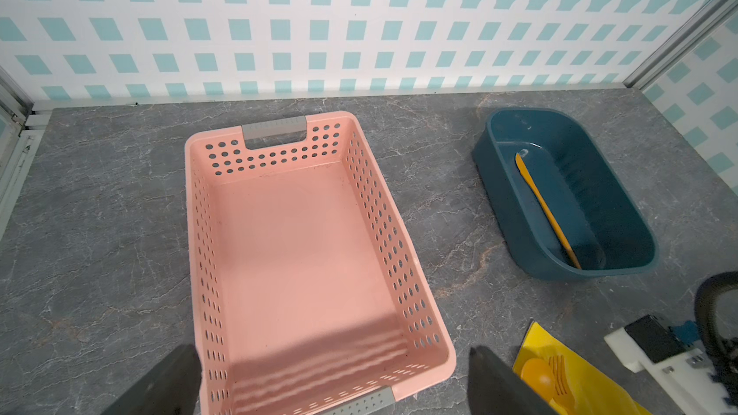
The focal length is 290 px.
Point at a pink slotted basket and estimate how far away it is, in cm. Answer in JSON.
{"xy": [321, 335], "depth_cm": 32.7}
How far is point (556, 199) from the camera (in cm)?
45.3
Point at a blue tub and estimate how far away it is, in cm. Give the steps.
Position in the image: (593, 208)
Endpoints: (503, 233), (609, 167)
Size in the image = √((609 - 503)² + (233 - 167)²) = 125 px
Actual size ≈ 18.2 cm
Distance from the camera = focal length · actual size / size in the image = 290 · 18.2 / 125 = 42.2 cm
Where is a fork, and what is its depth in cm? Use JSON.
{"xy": [563, 397], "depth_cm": 32.1}
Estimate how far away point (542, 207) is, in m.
0.442
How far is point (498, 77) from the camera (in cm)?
60.6
